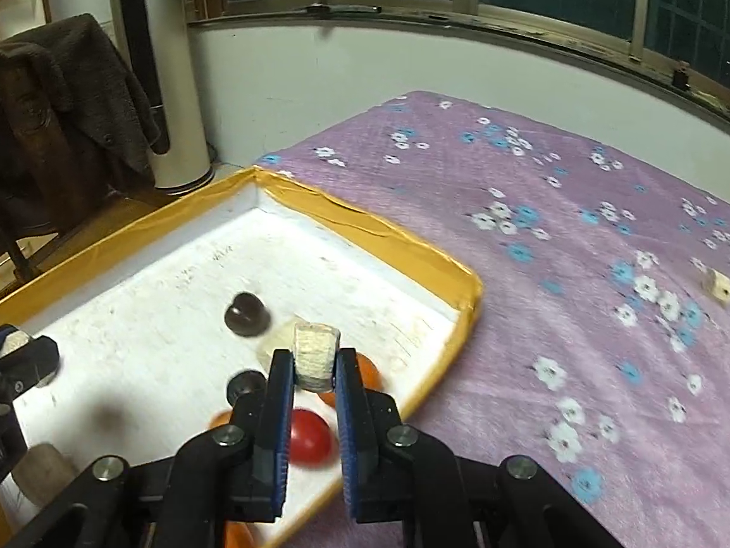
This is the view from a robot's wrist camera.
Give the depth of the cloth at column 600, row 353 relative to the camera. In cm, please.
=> I'd say 20.3 cm.
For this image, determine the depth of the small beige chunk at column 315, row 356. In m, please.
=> Maybe 0.115 m.
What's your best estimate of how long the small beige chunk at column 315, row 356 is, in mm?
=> It measures roughly 21 mm.
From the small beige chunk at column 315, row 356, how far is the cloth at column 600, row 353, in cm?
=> It comes to 21.5 cm.
